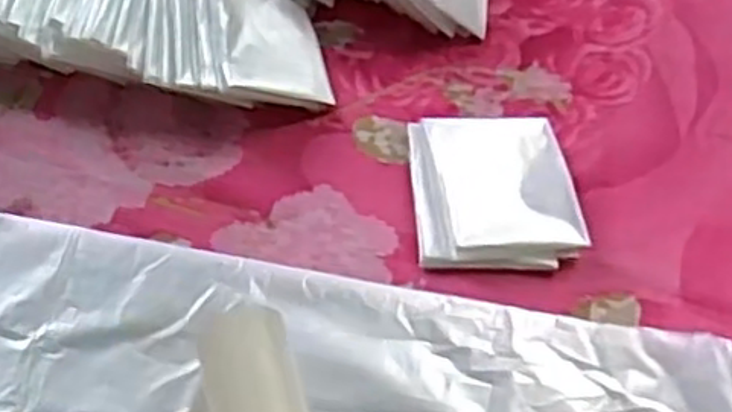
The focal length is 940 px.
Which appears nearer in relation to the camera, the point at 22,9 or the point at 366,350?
the point at 366,350

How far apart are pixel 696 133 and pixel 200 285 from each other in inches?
10.66

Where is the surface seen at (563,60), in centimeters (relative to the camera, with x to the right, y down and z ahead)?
(10.7, -8.2, 54.7)

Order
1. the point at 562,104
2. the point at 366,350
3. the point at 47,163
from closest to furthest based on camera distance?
the point at 366,350
the point at 47,163
the point at 562,104

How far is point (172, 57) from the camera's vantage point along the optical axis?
489mm

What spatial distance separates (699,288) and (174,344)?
24.2cm

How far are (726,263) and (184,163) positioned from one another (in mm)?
263

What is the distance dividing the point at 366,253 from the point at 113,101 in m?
0.165

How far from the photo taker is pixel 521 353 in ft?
1.411

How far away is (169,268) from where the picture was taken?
438mm

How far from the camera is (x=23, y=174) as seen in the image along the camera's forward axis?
469 mm

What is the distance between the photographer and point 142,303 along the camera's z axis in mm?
428

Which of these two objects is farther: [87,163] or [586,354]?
[87,163]

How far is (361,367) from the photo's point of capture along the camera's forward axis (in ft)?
1.376

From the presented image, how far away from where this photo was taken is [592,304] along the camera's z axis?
452mm

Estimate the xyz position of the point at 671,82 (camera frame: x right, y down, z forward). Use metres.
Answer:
(0.162, -0.067, 0.541)

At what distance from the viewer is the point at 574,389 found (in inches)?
16.63

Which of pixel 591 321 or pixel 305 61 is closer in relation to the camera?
pixel 591 321

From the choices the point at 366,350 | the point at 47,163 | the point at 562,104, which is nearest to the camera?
the point at 366,350

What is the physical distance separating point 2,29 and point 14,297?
158 mm

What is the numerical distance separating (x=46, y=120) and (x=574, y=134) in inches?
11.05

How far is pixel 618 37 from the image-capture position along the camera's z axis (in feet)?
1.838

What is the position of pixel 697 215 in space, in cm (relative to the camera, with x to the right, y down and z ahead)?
(15.7, 0.4, 48.8)
